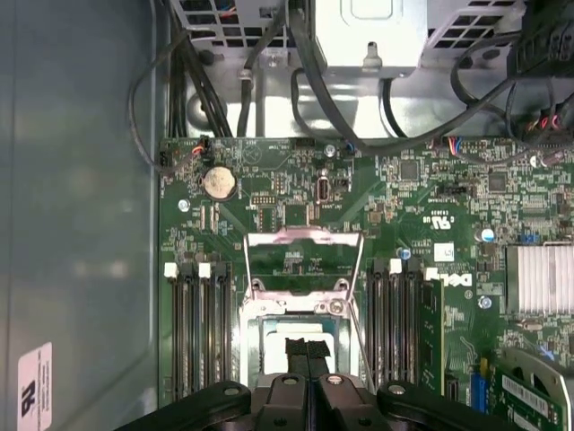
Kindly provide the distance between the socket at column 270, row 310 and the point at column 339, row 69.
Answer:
~14.5 cm
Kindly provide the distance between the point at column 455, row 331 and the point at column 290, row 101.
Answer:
~19.1 cm
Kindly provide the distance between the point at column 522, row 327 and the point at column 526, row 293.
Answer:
~2.6 cm
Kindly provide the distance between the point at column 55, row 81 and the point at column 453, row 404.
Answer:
~17.3 cm
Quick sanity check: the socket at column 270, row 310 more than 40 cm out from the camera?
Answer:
no
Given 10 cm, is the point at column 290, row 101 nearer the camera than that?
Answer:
no
